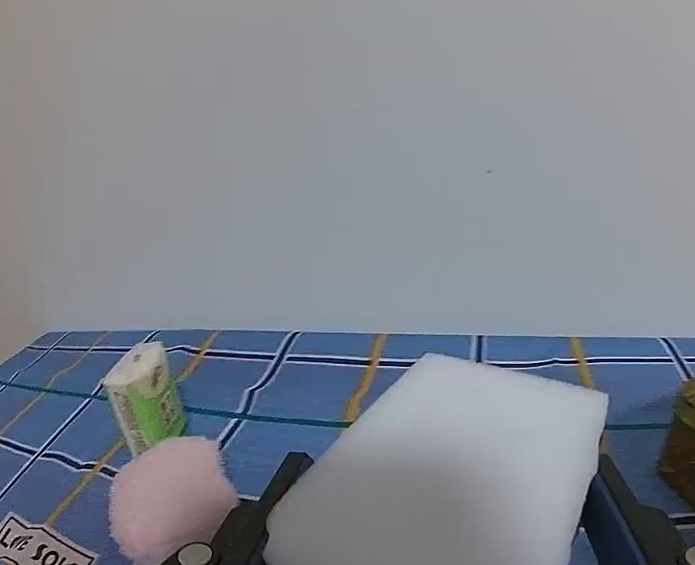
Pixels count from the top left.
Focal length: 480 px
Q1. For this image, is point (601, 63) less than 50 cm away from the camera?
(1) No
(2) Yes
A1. (2) Yes

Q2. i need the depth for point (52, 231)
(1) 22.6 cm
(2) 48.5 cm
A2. (2) 48.5 cm

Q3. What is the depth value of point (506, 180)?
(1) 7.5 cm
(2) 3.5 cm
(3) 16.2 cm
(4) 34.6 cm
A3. (4) 34.6 cm

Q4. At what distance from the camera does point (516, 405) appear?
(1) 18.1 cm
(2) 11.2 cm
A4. (2) 11.2 cm

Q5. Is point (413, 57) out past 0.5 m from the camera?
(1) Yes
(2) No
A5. (2) No

